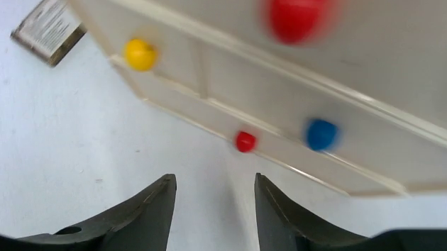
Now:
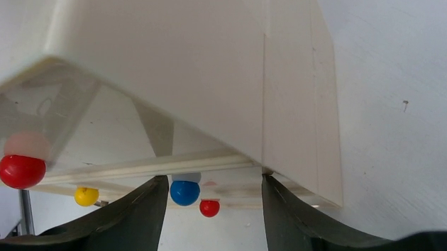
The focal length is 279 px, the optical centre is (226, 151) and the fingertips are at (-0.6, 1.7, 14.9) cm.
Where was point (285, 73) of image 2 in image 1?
out of view
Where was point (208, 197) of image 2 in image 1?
[251, 130]
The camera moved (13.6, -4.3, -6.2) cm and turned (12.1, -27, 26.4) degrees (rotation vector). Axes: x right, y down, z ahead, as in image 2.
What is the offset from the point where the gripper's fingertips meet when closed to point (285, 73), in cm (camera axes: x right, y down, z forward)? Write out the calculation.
Match in image 1: out of view, so can't triangulate
Depth: about 14.8 cm
Right of the camera = (x - centre x) * depth / focal length = (285 - 226) * 14.8 / 279 = 3.1 cm
Down from the camera = (y - centre y) * depth / focal length = (73 - 151) * 14.8 / 279 = -4.1 cm
Offset = (right, down, depth) - fingertips = (3.1, -4.1, 14.8) - (-0.6, 1.7, 14.9) = (3.7, -5.8, -0.1) cm
If I closed now, would that point be between the fingertips? no
